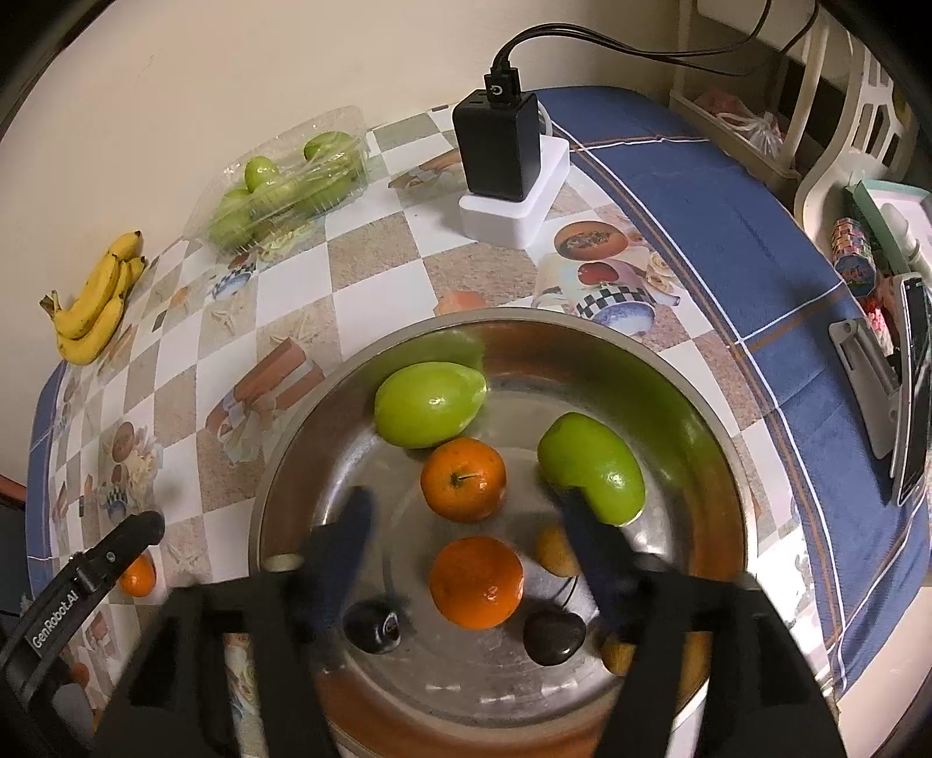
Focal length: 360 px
Before I pick it up, is the green mango located at (x=425, y=403) wider than 10 cm?
no

Identify the one closer to the camera: the black adapter located at (x=496, y=127) or the dark round fruit located at (x=554, y=632).
Going with the dark round fruit.

